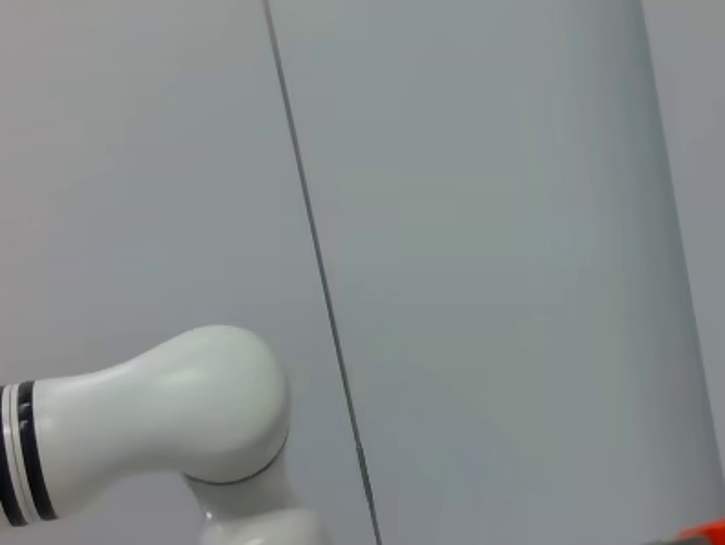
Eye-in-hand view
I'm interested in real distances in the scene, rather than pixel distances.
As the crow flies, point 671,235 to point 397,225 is 22.0 centimetres.
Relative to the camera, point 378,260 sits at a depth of 83.2 centimetres.
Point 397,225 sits 83.2 centimetres from the camera.
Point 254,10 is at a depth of 79.4 centimetres.
